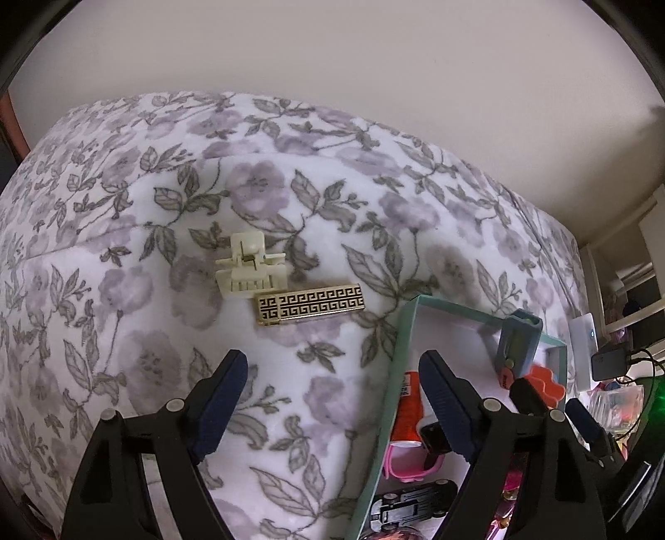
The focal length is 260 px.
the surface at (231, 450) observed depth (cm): 14.9
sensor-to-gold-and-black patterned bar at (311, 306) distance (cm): 18.5
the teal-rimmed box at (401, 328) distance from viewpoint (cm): 19.4
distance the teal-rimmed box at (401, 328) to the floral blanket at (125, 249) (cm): 26.1
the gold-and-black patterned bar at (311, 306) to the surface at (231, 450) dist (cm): 12.7
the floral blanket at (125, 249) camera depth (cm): 18.3
